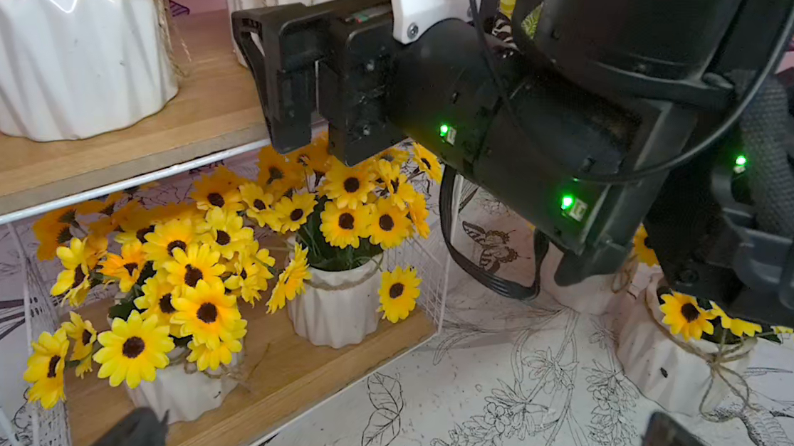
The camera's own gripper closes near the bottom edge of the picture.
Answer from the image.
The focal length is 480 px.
Input: To grab the sunflower pot seen at (56, 22), do I steer left or right?
Output: left
Input: Robot self-check: advance 0.3 m in gripper direction; still short of the sunflower pot seen at (56, 22)?
Output: no
